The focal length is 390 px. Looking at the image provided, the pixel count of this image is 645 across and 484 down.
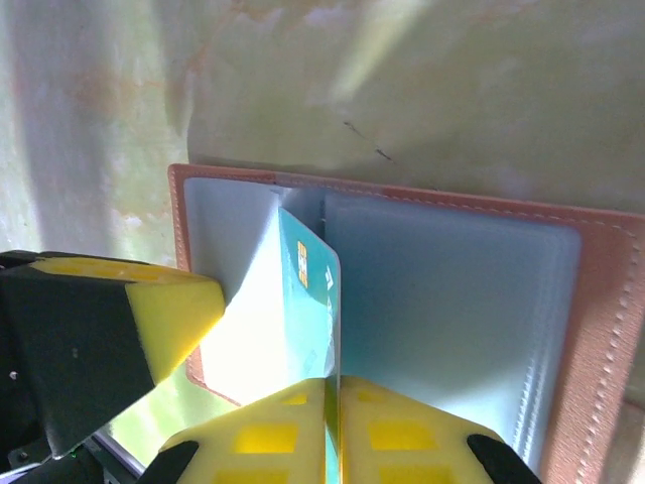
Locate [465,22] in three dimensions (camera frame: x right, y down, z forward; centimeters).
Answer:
(3.1, -4.9, 8.7)

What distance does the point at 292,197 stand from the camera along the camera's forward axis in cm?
12.3

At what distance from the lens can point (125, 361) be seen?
0.405ft

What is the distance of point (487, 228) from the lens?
0.089m

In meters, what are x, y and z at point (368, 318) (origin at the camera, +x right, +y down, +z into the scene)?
(0.013, 0.022, 0.117)

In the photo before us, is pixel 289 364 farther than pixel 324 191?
Yes

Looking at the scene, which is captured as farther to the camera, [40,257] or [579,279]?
[40,257]

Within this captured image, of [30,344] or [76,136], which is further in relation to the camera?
[76,136]

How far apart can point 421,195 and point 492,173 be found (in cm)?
1.7

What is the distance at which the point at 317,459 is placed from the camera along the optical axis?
0.191 feet

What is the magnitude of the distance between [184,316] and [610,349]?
122 mm

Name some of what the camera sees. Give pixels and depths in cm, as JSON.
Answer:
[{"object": "teal card", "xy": [307, 277], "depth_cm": 11.3}]

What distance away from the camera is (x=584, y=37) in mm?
74

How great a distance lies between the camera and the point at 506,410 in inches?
3.73

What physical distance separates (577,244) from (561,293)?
0.011 metres

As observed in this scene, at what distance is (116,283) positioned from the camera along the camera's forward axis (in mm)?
121

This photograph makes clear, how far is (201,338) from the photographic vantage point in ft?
0.473
